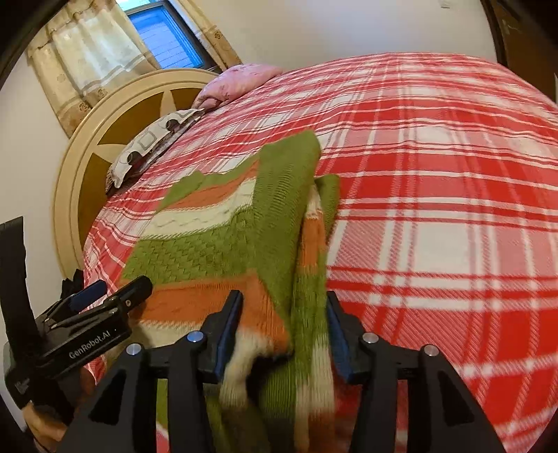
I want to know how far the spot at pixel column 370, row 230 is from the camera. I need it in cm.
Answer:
Roughly 15.6 centimeters from the viewpoint.
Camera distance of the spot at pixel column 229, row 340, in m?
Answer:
It's 0.078 meters away.
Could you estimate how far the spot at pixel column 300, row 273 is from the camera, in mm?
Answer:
107 millimeters or so.
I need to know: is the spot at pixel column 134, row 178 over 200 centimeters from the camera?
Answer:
no
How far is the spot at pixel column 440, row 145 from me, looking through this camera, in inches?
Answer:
6.9 inches from the camera.
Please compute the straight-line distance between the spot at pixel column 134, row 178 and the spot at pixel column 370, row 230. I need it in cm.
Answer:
About 108.8 centimeters, straight-line.
